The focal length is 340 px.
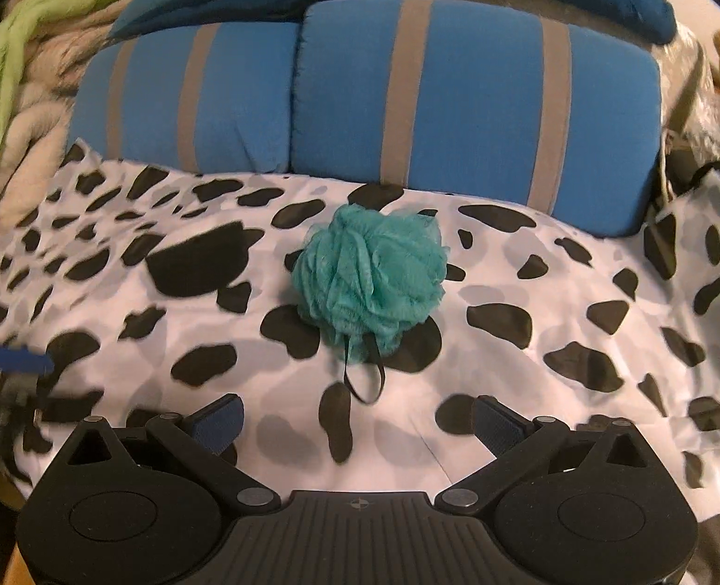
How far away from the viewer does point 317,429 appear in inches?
9.39

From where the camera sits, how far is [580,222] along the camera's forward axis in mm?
442

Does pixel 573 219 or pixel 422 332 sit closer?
pixel 422 332

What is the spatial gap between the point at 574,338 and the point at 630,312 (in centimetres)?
10.3

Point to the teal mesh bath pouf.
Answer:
(371, 288)

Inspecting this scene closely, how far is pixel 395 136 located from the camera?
0.47 meters

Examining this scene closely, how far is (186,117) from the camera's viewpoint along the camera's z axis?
52.9 cm

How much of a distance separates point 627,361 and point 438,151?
0.37 m

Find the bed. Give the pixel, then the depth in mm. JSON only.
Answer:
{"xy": [526, 386], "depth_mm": 245}

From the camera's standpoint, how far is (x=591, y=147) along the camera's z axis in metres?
0.38

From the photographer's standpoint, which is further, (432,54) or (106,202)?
(106,202)

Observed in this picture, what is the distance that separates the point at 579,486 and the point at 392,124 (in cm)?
50.3

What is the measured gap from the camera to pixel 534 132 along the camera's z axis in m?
0.41

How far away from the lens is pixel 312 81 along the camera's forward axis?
0.48 meters

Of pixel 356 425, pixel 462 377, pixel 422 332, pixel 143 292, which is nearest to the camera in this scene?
pixel 356 425

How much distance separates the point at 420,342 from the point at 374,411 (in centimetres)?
8.1

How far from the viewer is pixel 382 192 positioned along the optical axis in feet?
1.67

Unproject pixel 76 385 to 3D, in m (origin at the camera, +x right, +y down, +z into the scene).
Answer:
(-0.273, 0.085, 0.246)

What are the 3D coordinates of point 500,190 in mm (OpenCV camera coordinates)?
(202, -149, 463)
